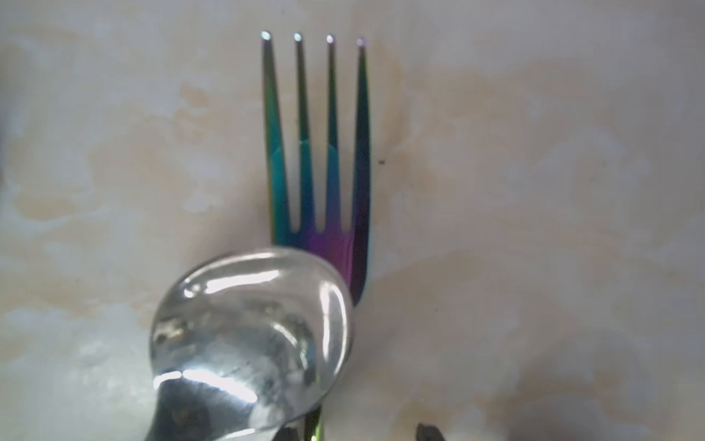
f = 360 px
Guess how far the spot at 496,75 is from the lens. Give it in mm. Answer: 83 millimeters.
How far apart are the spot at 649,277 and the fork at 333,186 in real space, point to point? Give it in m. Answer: 0.09 meters.
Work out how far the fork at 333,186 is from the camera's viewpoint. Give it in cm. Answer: 9 centimeters.
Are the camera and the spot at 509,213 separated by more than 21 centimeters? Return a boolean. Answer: False
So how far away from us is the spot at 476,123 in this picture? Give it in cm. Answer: 9 centimeters.
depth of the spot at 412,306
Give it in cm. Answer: 9 centimeters.
